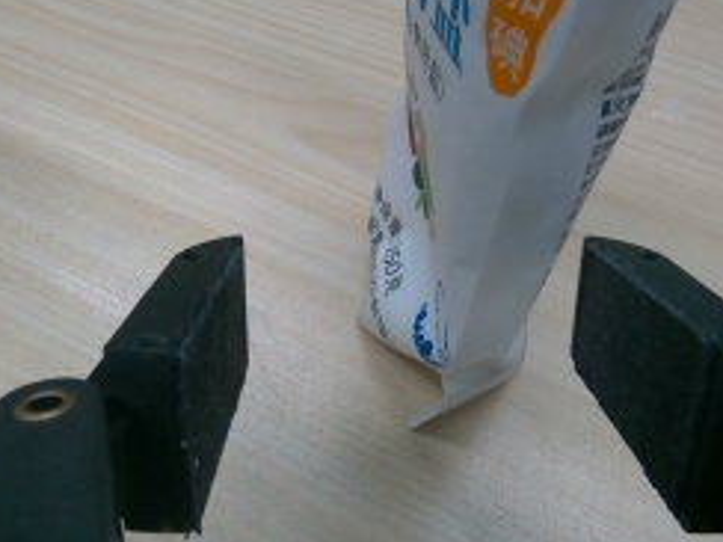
Give me the depth of the spot at x=288, y=185.
A: 20.6 centimetres
B: 44.5 centimetres
C: 30.3 centimetres
A
distance from camera to the spot at x=389, y=90?
A: 24.2 centimetres
B: 104.2 centimetres
C: 216.2 centimetres
D: 50.2 centimetres
A
Work out how far the spot at x=179, y=306 is from the spot at x=99, y=392. In cm, please.
1.4 centimetres.
how far apart the spot at x=288, y=185 and the spot at x=546, y=291
A: 8.6 centimetres
B: 13.3 centimetres
C: 20.6 centimetres
A
Which of these is closer to the viewer: the spot at x=179, y=306 or the spot at x=641, y=134?
A: the spot at x=641, y=134
B: the spot at x=179, y=306
B
How far would I have to move to get from the spot at x=389, y=90 to the spot at x=641, y=134 in a straight line?
A: 17.2 centimetres
B: 56.3 centimetres
C: 9.5 centimetres
D: 31.1 centimetres
C
